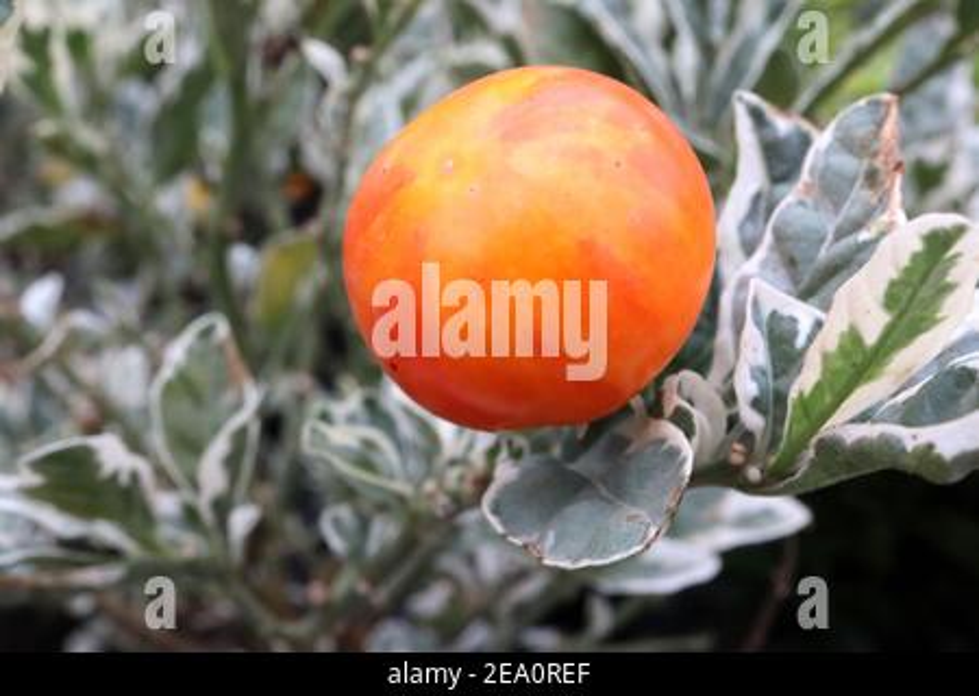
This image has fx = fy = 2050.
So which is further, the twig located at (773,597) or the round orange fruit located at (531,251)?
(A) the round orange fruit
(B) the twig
(B) the twig
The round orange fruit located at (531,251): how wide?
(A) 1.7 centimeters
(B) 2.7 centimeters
(A) 1.7 centimeters
